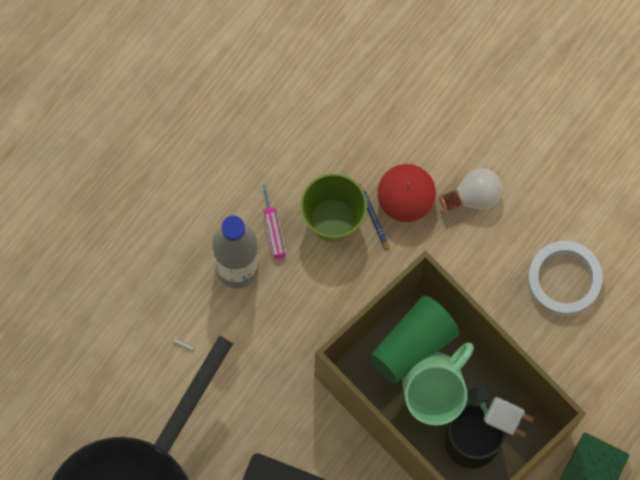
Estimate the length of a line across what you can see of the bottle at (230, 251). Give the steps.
Physical size ≈ 5.8 cm
Endpoints: (213, 254), (257, 248)
Apparent size = √((257 - 213)² + (254 - 248)²) = 44 px
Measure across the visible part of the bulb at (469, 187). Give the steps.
Physical size ≈ 4.8 cm
Endpoints: (469, 172), (471, 207)
Apparent size = √((471 - 469)² + (207 - 172)²) = 35 px
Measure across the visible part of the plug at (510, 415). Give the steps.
Physical size ≈ 3.6 cm
Endpoints: (503, 430), (515, 406)
Apparent size = √((515 - 503)² + (430 - 406)²) = 27 px
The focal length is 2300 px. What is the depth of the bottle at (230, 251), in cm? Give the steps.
Distance = focal length × physical size / apparent size = 2300 × 5.8 / 44 = 303.2 cm
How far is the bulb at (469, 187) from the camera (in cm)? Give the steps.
Distance = focal length × physical size / apparent size = 2300 × 4.8 / 35 = 315.4 cm
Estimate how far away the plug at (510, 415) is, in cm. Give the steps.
Distance = focal length × physical size / apparent size = 2300 × 3.6 / 27 = 306.7 cm
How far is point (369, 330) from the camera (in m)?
3.172
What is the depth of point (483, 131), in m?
3.249
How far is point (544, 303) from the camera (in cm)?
316.6
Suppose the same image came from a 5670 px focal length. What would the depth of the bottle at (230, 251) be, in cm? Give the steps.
Distance = focal length × physical size / apparent size = 5670 × 5.8 / 44 = 747.4 cm
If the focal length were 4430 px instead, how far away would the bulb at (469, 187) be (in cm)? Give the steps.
Distance = focal length × physical size / apparent size = 4430 × 4.8 / 35 = 607.5 cm
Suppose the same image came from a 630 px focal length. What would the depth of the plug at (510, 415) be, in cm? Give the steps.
Distance = focal length × physical size / apparent size = 630 × 3.6 / 27 = 84.0 cm
